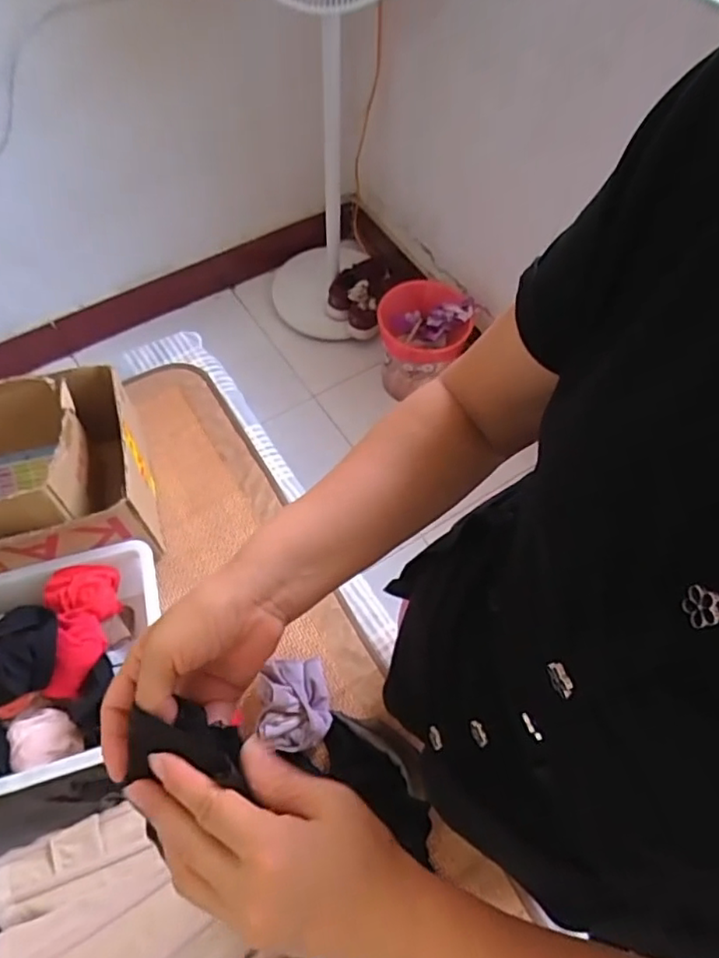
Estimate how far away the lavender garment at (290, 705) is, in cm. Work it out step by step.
Edges: (294, 658), (294, 753)
Real size: about 12.9 cm
Apparent size = 753 - 658 = 95 px
Focal length: about 610 px
Distance = focal length * real size / apparent size = 610 * 12.9 / 95 = 82.8 cm
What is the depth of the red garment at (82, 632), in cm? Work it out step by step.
Edges: (72, 565), (72, 698)
Real size: about 17.7 cm
Apparent size = 698 - 565 = 133 px
Distance = focal length * real size / apparent size = 610 * 17.7 / 133 = 81.2 cm
